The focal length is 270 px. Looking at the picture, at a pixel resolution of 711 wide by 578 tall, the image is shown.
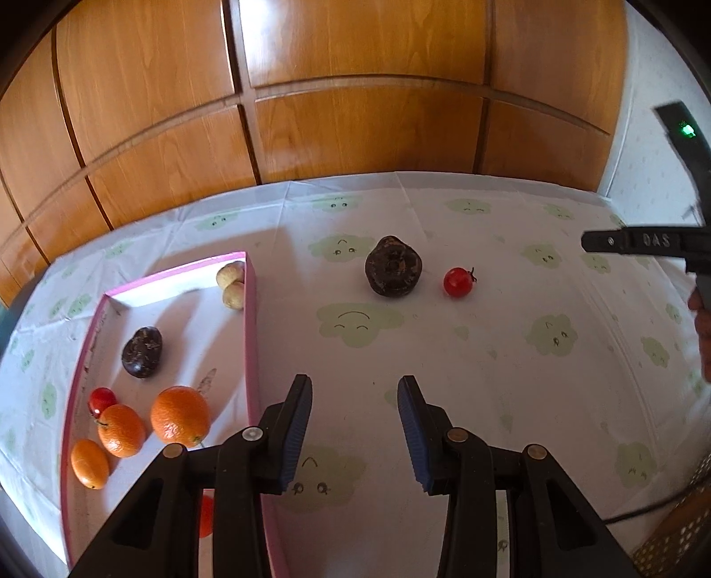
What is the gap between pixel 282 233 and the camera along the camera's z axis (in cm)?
29.8

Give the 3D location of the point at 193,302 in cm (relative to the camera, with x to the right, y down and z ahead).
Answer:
(-15.3, -0.7, 23.0)

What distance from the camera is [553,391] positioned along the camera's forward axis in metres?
0.164

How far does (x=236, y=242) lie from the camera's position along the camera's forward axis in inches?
11.49

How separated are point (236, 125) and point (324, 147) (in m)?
0.149

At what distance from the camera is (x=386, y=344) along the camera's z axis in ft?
0.660

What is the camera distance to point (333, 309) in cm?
22.5

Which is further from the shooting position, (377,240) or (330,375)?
(377,240)

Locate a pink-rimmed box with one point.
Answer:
(251, 337)

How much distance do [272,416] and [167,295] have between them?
0.740 ft

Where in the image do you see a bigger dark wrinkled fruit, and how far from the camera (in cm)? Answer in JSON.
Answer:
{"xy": [393, 267], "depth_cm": 22.0}

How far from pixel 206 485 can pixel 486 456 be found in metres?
0.084

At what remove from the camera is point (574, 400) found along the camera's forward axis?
15.5 cm

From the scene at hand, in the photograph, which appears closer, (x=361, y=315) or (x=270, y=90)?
(x=361, y=315)

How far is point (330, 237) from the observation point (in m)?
0.288

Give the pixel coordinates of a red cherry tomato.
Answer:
(102, 399)

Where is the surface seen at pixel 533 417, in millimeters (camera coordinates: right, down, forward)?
(129, 77, 154)

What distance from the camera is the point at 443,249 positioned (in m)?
0.270

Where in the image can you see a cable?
(644, 511)

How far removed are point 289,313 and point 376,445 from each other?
4.96 inches

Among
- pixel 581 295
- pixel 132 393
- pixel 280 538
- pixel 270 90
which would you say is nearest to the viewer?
pixel 280 538
